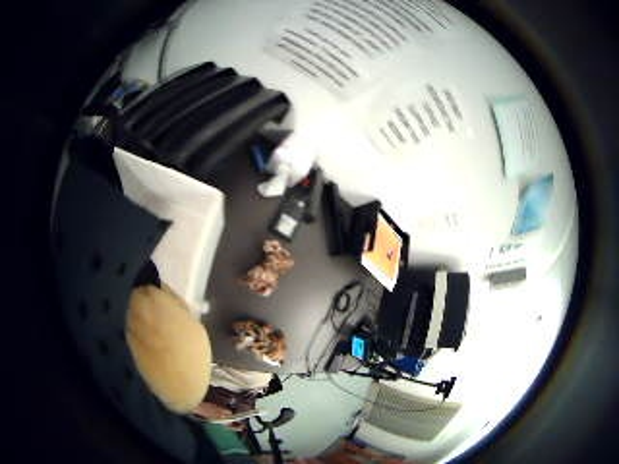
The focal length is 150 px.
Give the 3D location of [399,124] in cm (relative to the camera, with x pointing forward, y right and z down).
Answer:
(30.2, 22.6, -26.2)

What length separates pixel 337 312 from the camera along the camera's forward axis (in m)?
0.529

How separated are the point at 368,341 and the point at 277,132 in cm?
86.9

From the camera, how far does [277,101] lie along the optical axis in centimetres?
31.0

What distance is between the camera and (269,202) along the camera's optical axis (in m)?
0.460

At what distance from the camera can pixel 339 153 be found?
464mm

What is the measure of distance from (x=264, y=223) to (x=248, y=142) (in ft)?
1.005

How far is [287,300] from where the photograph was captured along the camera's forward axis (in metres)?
0.425

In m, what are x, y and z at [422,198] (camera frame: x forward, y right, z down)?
(0.479, 0.421, -0.099)

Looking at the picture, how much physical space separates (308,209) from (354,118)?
28.7cm

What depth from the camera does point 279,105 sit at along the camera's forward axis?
1.041 feet

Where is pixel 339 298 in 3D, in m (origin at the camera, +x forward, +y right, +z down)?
(0.528, 0.099, 0.295)

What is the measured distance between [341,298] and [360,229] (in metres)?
0.298

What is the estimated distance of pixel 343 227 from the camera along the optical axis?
609 mm

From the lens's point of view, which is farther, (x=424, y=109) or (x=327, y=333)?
(x=327, y=333)

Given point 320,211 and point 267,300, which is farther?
point 320,211

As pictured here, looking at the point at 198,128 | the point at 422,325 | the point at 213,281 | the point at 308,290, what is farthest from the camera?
the point at 422,325

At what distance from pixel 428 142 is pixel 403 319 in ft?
3.455

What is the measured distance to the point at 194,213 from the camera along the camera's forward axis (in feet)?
0.557

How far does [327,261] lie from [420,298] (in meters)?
0.846

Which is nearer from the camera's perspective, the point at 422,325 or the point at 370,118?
the point at 370,118

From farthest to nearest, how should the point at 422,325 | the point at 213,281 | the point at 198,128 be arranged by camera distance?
the point at 422,325 → the point at 213,281 → the point at 198,128

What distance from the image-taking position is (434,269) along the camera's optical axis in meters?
0.961
